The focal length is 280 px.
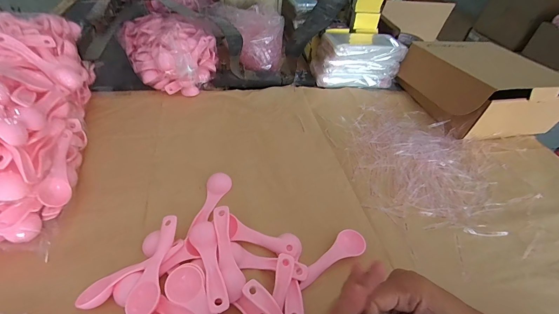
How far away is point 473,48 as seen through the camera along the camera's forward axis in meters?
0.864

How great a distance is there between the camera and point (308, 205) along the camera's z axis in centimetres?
41.7

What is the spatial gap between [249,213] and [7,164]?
277mm

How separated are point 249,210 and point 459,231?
0.305 metres

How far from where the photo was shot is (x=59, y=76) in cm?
41.7

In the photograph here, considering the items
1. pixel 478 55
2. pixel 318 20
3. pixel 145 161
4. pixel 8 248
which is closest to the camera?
pixel 8 248

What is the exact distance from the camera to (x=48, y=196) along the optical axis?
0.339m

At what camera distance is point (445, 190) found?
45.6 cm

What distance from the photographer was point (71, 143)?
0.398m

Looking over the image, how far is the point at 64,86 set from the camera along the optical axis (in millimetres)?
414

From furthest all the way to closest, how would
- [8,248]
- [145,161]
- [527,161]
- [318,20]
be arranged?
[318,20], [527,161], [145,161], [8,248]

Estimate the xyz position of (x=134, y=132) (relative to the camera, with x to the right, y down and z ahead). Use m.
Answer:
(-0.255, -0.042, 0.487)

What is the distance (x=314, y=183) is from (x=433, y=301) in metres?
0.259

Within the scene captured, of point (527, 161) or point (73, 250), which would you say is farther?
point (527, 161)

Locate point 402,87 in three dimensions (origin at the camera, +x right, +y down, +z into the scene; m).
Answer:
(0.314, -0.179, 0.705)

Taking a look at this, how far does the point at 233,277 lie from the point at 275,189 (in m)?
0.158

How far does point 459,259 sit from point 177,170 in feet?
1.374

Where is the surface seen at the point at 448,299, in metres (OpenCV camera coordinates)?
(0.132, 0.112, 0.217)

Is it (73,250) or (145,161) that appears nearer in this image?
(73,250)

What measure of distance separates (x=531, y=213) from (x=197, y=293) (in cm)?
52.0

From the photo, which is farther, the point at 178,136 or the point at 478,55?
the point at 478,55

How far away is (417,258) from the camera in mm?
368

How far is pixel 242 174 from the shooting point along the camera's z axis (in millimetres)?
444
